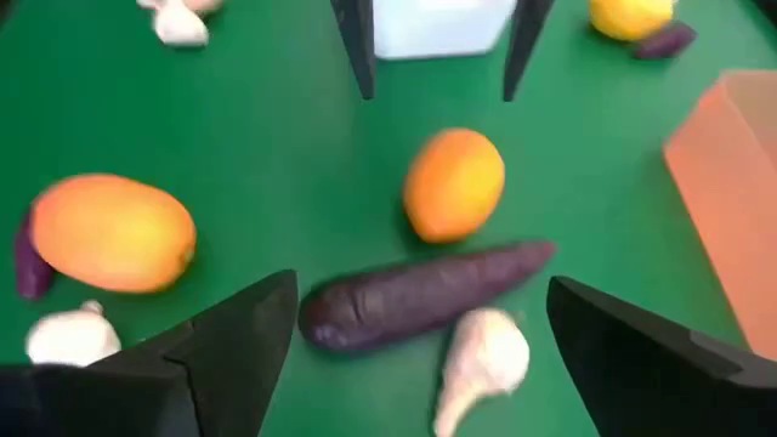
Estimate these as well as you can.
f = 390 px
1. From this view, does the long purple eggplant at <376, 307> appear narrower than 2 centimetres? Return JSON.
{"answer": false}
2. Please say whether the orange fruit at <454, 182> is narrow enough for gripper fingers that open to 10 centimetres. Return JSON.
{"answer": true}
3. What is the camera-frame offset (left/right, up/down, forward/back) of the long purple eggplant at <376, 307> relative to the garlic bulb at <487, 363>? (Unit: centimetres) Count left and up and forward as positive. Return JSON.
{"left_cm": 5.4, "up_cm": 2.7, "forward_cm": 0.1}
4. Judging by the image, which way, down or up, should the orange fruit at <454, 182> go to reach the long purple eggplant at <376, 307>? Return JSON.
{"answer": "down"}
